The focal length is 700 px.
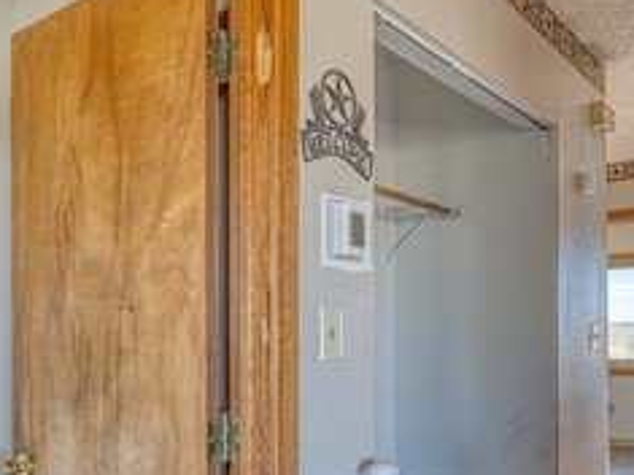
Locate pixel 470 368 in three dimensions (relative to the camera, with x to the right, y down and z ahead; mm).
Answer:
(623, 532, 2704)

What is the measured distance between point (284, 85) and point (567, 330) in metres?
1.72

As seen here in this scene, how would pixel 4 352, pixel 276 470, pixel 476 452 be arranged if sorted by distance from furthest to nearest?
pixel 476 452, pixel 4 352, pixel 276 470

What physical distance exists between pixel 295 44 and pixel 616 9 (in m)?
1.74

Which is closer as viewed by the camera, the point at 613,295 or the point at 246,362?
the point at 246,362

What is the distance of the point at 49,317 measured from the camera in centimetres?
166

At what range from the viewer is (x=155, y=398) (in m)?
1.37

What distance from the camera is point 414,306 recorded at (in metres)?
2.89

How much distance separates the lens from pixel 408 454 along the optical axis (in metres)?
2.84

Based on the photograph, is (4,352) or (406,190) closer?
(4,352)

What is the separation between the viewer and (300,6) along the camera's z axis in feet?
4.67

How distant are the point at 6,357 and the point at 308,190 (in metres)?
1.14

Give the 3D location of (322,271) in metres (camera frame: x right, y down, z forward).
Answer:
(0.02, 0.08, 1.42)

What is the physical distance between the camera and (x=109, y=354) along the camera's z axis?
4.88 feet

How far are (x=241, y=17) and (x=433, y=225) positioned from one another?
1.64m

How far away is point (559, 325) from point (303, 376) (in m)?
1.50

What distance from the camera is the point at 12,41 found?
1938 millimetres

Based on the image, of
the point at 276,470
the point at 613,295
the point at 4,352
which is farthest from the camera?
the point at 613,295

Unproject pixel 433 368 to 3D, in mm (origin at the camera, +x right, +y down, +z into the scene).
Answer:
(490, 554, 2818)

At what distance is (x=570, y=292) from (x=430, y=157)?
2.58 feet

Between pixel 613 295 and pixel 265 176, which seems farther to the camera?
pixel 613 295

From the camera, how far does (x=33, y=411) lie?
1.68 meters

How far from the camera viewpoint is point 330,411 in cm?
140
